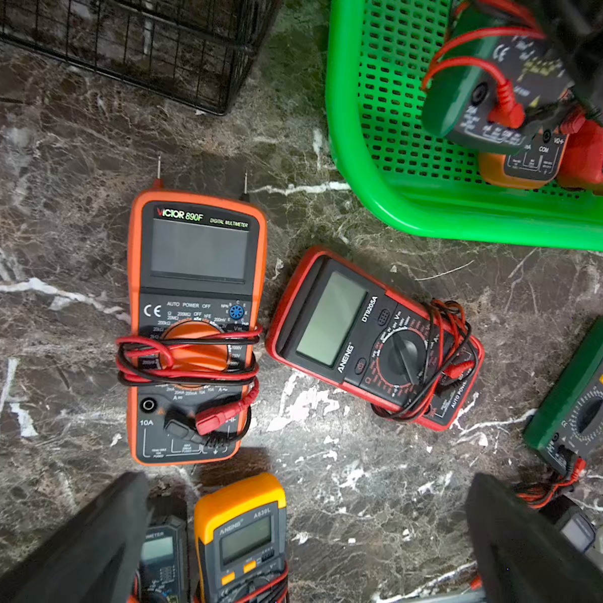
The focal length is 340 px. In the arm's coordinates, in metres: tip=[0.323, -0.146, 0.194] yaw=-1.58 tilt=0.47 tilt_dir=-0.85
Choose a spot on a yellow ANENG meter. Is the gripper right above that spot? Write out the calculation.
Yellow ANENG meter: pixel (239, 516)
Going straight down, the gripper lands at: (234, 348)
Offset right in the image ≈ -0.001 m
Offset up in the image ≈ -0.122 m
Image right, in the arm's axes = (cos(yaw), sin(yaw)) = (cos(-1.58), sin(-1.58)) = (-0.009, -1.000)
Image up, in the arm's axes = (-sin(yaw), cos(yaw)) = (1.000, -0.009)
Move = offset right × image right + offset up × image up = -0.001 × (-0.009, -1.000) + (-0.122) × (1.000, -0.009) = (-0.122, 0.002) m
New position = tip + move = (0.323, -0.146) + (-0.122, 0.002) = (0.201, -0.144) m
Length of the move = √((-0.122)² + 0.002²) = 0.122 m
Lined up (within 0.02 m)? 0.122 ≥ 0.02, so no
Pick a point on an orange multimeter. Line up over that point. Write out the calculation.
Orange multimeter: pixel (195, 237)
Going straight down, the gripper lands at: (234, 348)
Offset right in the image ≈ -0.021 m
Offset up in the image ≈ 0.068 m
Image right, in the arm's axes = (cos(yaw), sin(yaw)) = (cos(-1.58), sin(-1.58)) = (-0.009, -1.000)
Image up, in the arm's axes = (-sin(yaw), cos(yaw)) = (1.000, -0.009)
Move = offset right × image right + offset up × image up = -0.021 × (-0.009, -1.000) + 0.068 × (1.000, -0.009) = (0.068, 0.020) m
New position = tip + move = (0.323, -0.146) + (0.068, 0.020) = (0.391, -0.126) m
Length of the move = √(0.068² + 0.020²) = 0.071 m
Lined up before moving (within 0.02 m)? 0.071 ≥ 0.02, so no
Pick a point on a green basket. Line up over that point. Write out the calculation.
Green basket: pixel (410, 174)
Going straight down, the gripper lands at: (234, 348)
Offset right in the image ≈ 0.151 m
Offset up in the image ≈ 0.115 m
Image right, in the arm's axes = (cos(yaw), sin(yaw)) = (cos(-1.58), sin(-1.58)) = (-0.009, -1.000)
Image up, in the arm's axes = (-sin(yaw), cos(yaw)) = (1.000, -0.009)
Move = offset right × image right + offset up × image up = 0.151 × (-0.009, -1.000) + 0.115 × (1.000, -0.009) = (0.114, -0.152) m
New position = tip + move = (0.323, -0.146) + (0.114, -0.152) = (0.437, -0.298) m
Length of the move = √(0.114² + (-0.152)²) = 0.190 m
Lined up before moving (within 0.02 m)? 0.190 ≥ 0.02, so no
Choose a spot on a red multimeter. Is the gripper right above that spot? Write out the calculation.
Red multimeter: pixel (400, 353)
Going straight down, the gripper lands at: (234, 348)
Offset right in the image ≈ 0.131 m
Offset up in the image ≈ -0.019 m
Image right, in the arm's axes = (cos(yaw), sin(yaw)) = (cos(-1.58), sin(-1.58)) = (-0.009, -1.000)
Image up, in the arm's axes = (-sin(yaw), cos(yaw)) = (1.000, -0.009)
Move = offset right × image right + offset up × image up = 0.131 × (-0.009, -1.000) + (-0.019) × (1.000, -0.009) = (-0.020, -0.131) m
New position = tip + move = (0.323, -0.146) + (-0.020, -0.131) = (0.303, -0.277) m
Length of the move = √((-0.020)² + (-0.131)²) = 0.133 m
Lined up (within 0.02 m)? 0.133 ≥ 0.02, so no
